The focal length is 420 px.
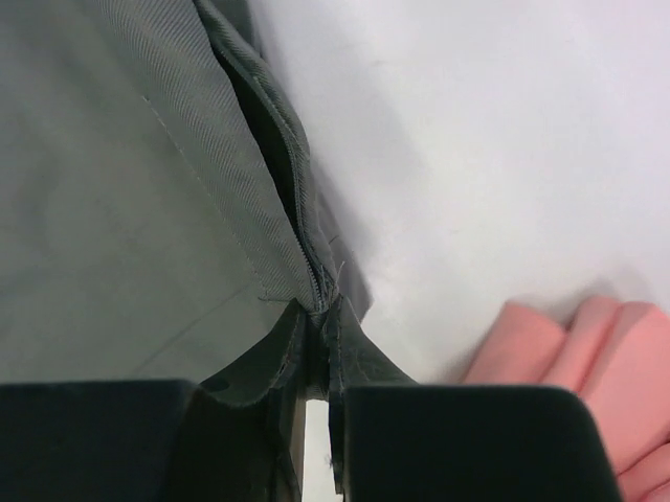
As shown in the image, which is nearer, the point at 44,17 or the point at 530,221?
the point at 44,17

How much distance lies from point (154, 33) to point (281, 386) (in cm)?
13.5

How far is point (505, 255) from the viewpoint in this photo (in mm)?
263

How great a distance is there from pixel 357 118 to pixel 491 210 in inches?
3.91

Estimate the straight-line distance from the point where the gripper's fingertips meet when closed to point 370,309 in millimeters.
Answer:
114

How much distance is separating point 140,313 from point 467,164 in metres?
0.211

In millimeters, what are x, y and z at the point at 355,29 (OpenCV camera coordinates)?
(11, -125, 231)

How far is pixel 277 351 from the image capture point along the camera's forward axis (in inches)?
3.75

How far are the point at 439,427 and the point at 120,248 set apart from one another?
0.239 m

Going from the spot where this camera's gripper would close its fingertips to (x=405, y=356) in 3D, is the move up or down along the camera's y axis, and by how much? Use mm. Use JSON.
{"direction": "down", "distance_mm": 45}

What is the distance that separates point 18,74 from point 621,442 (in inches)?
15.09

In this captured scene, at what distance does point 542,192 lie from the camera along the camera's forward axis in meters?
0.259

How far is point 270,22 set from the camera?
0.226m

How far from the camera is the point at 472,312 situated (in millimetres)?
266

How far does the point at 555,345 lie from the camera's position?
23.9 cm

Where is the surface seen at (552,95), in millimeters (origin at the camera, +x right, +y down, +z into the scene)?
(130, -96, 250)

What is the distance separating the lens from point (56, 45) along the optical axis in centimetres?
21.3

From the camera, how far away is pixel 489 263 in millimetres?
263

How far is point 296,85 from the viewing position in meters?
0.233

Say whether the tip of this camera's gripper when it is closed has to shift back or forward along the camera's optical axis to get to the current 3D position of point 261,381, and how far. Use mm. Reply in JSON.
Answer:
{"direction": "back", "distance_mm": 71}

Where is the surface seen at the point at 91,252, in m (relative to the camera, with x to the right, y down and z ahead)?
(-0.137, -0.001, 0.233)

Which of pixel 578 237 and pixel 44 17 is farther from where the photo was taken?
pixel 578 237

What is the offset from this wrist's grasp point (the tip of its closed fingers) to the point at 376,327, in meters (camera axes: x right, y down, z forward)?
(0.030, 0.026, 0.113)

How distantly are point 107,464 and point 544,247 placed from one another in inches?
10.97
